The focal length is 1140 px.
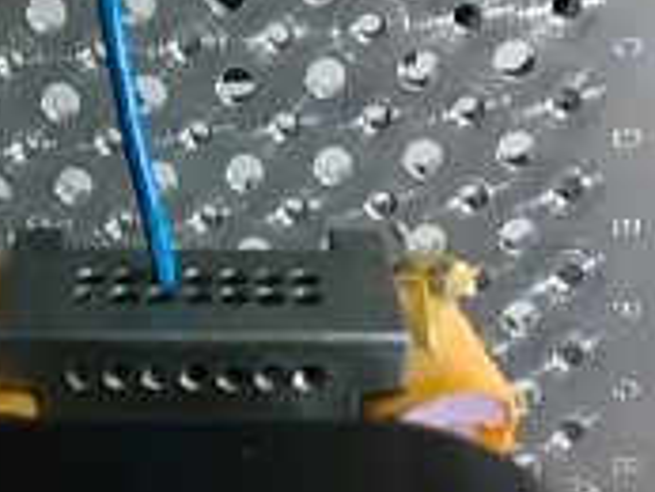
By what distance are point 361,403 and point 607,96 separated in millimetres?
178

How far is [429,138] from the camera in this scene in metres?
0.276

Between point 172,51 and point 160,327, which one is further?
point 172,51

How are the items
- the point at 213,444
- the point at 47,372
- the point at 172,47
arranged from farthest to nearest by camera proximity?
the point at 172,47 → the point at 47,372 → the point at 213,444

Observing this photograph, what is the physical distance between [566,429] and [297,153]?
103 millimetres

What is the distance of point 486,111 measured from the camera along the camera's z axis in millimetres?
274

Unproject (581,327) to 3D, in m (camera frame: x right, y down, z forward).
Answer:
(0.063, 0.020, 0.295)

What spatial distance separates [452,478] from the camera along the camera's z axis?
3.33 inches

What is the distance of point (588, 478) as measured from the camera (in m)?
0.309

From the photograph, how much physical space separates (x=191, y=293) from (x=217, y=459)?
1.35 inches

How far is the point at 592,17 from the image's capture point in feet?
0.873

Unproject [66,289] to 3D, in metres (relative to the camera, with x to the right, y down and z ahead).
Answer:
(-0.027, 0.005, 0.115)

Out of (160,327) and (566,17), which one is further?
(566,17)

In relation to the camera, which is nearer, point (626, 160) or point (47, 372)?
point (47, 372)

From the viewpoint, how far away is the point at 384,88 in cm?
27.0

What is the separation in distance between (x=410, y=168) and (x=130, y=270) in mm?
165

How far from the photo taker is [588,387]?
30.0cm

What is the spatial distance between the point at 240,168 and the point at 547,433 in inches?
4.24

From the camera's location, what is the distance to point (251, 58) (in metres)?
0.260

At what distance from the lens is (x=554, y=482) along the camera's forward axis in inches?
12.17

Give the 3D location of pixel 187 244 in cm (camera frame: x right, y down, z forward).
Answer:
(-3.4, 0.0, 27.6)

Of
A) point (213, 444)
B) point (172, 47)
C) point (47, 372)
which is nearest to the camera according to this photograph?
point (213, 444)

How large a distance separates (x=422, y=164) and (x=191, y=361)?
174 millimetres
